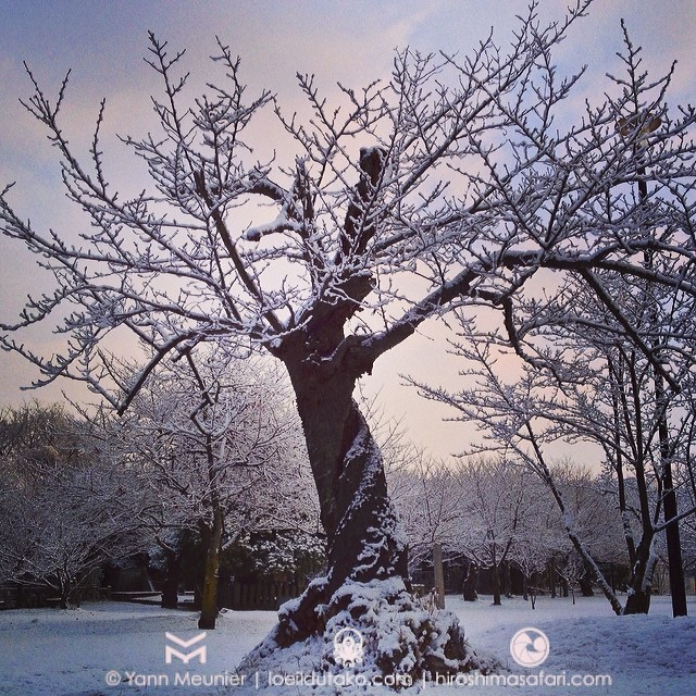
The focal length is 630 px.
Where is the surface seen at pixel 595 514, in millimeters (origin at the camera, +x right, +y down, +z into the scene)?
(12382, 8354, 31391)

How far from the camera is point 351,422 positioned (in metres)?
7.40

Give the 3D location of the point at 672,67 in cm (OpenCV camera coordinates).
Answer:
(257, -222, 496)

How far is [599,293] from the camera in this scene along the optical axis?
621cm

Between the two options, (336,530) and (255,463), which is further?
(255,463)

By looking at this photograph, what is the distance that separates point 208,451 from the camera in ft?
42.3

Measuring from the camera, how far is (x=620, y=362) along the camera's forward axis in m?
11.3

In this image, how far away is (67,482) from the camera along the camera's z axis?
62.7 feet

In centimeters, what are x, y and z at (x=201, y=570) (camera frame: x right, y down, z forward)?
(-457, 694, 1958)

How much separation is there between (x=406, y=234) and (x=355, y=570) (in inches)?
146

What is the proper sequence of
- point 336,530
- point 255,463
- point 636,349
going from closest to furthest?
point 336,530 → point 636,349 → point 255,463

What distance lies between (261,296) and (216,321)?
0.58m

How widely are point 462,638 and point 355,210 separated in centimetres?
486

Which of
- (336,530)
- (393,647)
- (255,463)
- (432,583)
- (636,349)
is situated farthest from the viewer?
(432,583)

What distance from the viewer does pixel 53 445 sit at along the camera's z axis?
2798cm

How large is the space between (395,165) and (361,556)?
14.6 ft

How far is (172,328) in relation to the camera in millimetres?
7426

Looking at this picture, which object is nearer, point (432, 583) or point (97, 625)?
point (97, 625)

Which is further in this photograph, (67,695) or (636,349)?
(636,349)

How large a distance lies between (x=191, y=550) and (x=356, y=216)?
1556 cm

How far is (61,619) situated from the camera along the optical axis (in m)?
16.2

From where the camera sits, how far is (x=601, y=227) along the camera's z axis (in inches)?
233

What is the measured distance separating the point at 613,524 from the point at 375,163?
28.5 metres
